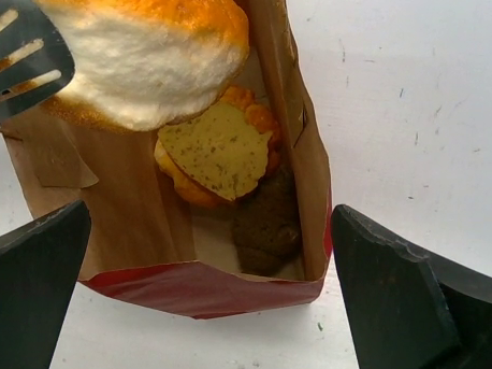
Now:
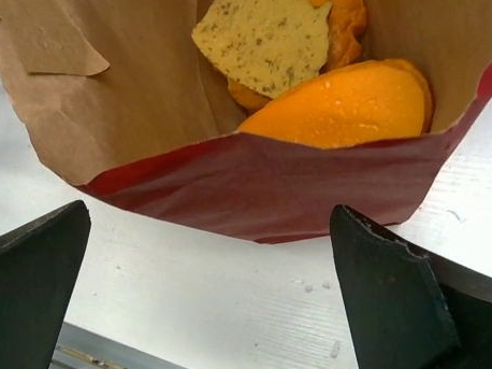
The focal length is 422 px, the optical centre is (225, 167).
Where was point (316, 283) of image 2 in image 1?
[247, 362]
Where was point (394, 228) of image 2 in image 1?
[309, 309]
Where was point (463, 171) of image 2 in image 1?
hidden
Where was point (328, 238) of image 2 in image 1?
[256, 320]
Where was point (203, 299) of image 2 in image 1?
out of view
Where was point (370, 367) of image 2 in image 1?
on the gripper
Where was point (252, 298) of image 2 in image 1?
out of view
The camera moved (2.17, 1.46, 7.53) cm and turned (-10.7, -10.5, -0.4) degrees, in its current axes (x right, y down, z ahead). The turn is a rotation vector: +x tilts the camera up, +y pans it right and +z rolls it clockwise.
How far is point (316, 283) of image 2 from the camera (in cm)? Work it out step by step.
In image 1: (247, 362)
Lens distortion: small
With the camera's turn undone = (247, 362) rotated by (10.7, 10.5, 0.4) degrees = (321, 277)
Shift in y = 277 − 283 = -6 px, too small to triangulate
Estimated depth ≈ 36.4 cm
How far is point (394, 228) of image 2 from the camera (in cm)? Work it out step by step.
In image 1: (309, 309)
Lens distortion: small
With the camera's turn undone = (309, 309) rotated by (10.7, 10.5, 0.4) degrees = (387, 231)
Shift in x = 387 − 394 = -7 px, too small to triangulate
Estimated depth ≈ 35.2 cm
